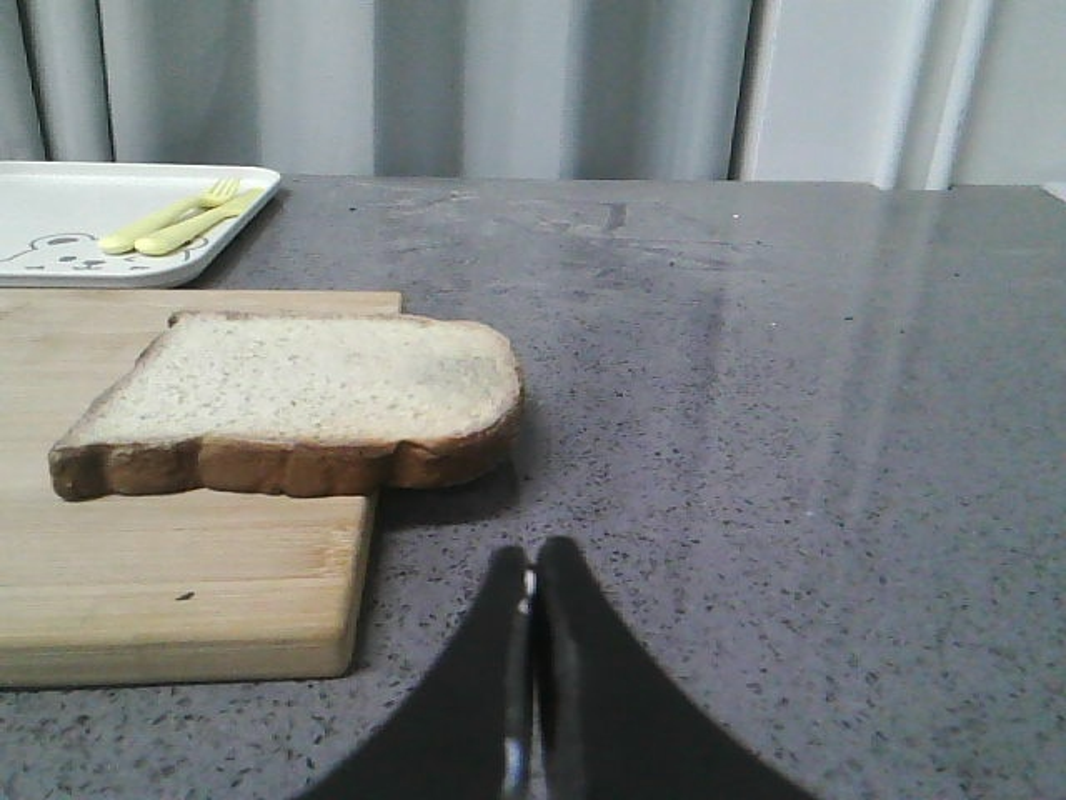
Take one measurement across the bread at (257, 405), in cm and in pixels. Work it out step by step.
Actual size ~ 13.9 cm
Endpoints: (89, 408), (523, 401)
Size in pixels = sqrt((523 - 89)**2 + (408 - 401)**2) = 434 px
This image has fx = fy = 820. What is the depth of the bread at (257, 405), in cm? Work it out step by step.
Depth = focal length * actual size / size in pixels = 820 * 13.9 / 434 = 26.3 cm
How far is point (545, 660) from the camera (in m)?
0.088
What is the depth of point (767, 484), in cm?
29.7
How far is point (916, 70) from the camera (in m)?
0.685
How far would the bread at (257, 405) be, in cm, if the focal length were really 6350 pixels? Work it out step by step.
Depth = focal length * actual size / size in pixels = 6350 * 13.9 / 434 = 203.4 cm
